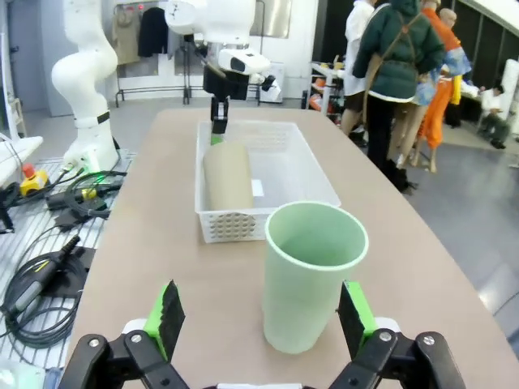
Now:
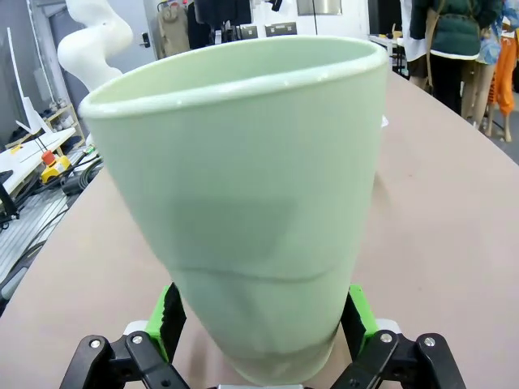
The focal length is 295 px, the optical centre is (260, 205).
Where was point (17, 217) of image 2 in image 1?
[12, 231]
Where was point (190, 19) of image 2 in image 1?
[143, 25]
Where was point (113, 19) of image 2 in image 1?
[104, 46]
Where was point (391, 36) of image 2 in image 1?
[332, 67]
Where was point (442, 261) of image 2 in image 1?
[366, 282]
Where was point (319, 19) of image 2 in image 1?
[266, 41]
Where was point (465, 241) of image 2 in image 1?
[379, 271]
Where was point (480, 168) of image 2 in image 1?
[394, 223]
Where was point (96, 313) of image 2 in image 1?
hidden
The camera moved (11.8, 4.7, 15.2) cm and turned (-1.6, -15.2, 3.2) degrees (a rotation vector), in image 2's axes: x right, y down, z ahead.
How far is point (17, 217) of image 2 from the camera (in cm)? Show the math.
In image 1: (12, 231)
Lens distortion: too large to triangulate
Depth by eye ≈ 49.0 cm
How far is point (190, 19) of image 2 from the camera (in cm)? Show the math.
In image 1: (143, 25)
Lens distortion: too large to triangulate
Depth by eye ≈ 309.2 cm
